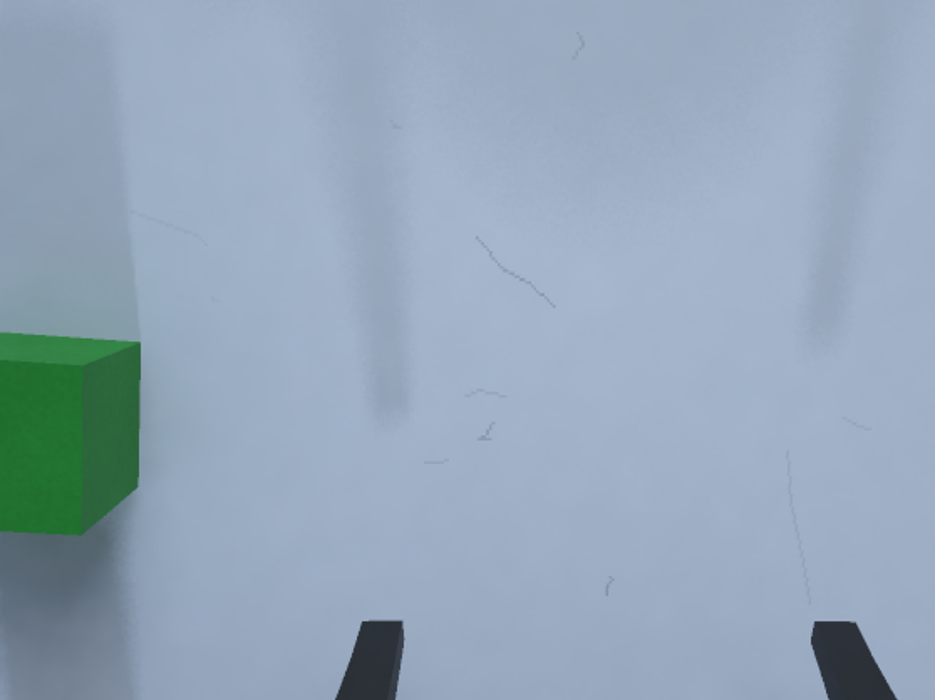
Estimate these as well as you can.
What planar nudge makes the fingers point straight at the block?
Answer:
69 millimetres left, 33 millimetres up.
What planar nudge makes the fingers point straight at the point at x=627, y=670?
Answer:
5 millimetres right, 21 millimetres down.
What planar nudge makes the fingers point straight at the point at x=707, y=268?
Answer:
16 millimetres right, 39 millimetres up.
What planar nudge makes the fingers point straight at the point at x=82, y=240?
Answer:
75 millimetres left, 46 millimetres up.
Quick check: fingertips to the point at x=707, y=268, along the approach axis, how far?
Answer:
36 millimetres.
Find the distance between the block and the camera.
Answer:
119 millimetres.
